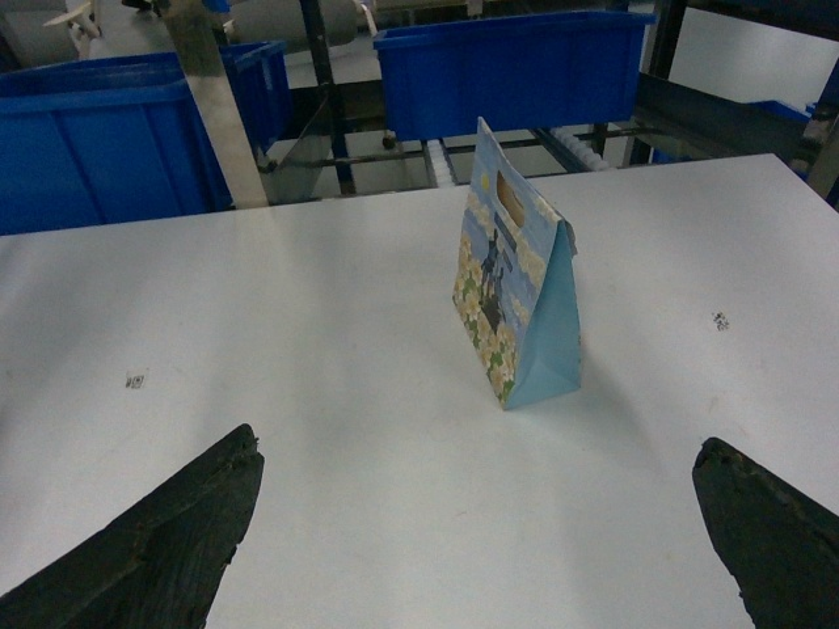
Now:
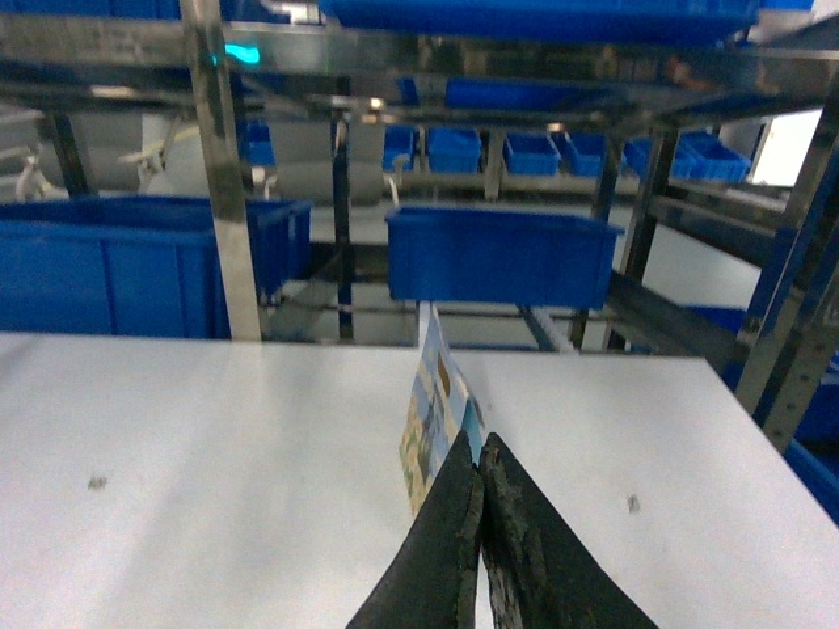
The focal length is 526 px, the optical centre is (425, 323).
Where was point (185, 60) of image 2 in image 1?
out of view
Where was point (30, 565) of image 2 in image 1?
[92, 472]
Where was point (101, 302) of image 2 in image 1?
[78, 187]
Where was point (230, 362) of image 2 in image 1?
[240, 232]
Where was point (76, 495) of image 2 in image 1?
[117, 396]
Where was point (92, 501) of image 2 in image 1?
[135, 399]
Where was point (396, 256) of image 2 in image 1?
[393, 87]
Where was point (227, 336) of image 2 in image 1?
[229, 206]
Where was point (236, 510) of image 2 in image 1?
[291, 388]
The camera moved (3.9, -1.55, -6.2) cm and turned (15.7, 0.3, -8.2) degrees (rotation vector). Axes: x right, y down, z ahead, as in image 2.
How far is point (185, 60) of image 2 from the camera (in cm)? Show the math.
Same point in image 1: out of view, so can't triangulate
Depth ≈ 51.0 cm
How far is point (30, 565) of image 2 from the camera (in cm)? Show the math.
Same point in image 1: (92, 472)
Lens distortion: small
Corrected for the turn = (92, 472) rotated by (-15.7, -0.3, 8.2) degrees = (19, 587)
Disparity in y = 587 − 565 = 22 px
Pixels from centre = 587 − 323 = 264 px
Depth = (focal length × move down − pixels from centre × move ahead) / disparity = (526 × (-1.55) − 264 × (-6.2)) / 22 = (-815.3 − (-1636.8)) / 22 = 821.5 / 22 = 37.3 cm
